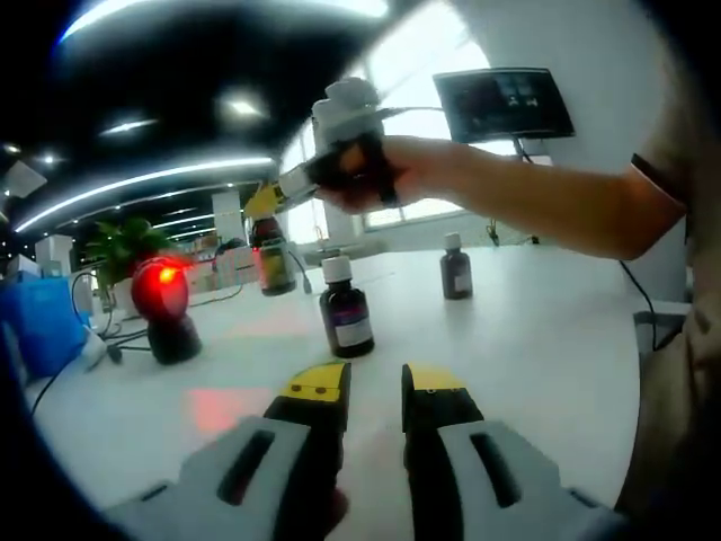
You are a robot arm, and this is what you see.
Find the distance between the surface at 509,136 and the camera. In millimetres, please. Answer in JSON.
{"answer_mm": 729}

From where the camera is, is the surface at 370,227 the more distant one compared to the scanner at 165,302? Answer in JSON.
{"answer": true}

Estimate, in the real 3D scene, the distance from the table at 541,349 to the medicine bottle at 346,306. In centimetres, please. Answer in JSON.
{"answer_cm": 18.4}

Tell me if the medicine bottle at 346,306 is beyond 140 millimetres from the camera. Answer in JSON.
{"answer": true}

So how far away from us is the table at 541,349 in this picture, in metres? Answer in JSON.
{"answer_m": 0.159}

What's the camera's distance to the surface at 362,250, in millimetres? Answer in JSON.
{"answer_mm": 2504}

